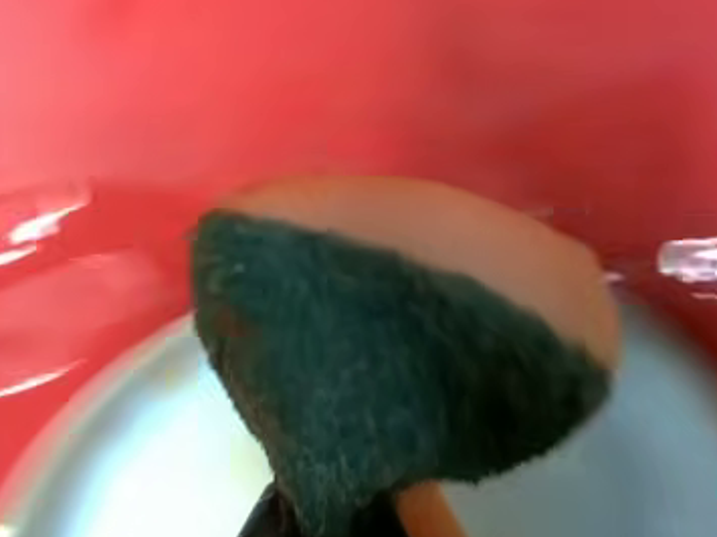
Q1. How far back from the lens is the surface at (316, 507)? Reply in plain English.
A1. 0.079 m.

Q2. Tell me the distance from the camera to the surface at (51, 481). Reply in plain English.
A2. The camera is 0.146 m from the surface at (51, 481).

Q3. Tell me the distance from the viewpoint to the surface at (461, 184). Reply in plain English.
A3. Roughly 0.155 m from the viewpoint.

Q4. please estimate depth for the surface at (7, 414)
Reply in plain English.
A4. The surface at (7, 414) sits about 0.143 m away.

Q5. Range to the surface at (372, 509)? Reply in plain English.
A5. Looks like 0.080 m.

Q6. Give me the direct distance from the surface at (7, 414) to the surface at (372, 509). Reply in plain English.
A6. approx 0.103 m

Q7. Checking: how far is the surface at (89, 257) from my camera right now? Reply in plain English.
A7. 0.141 m or so.

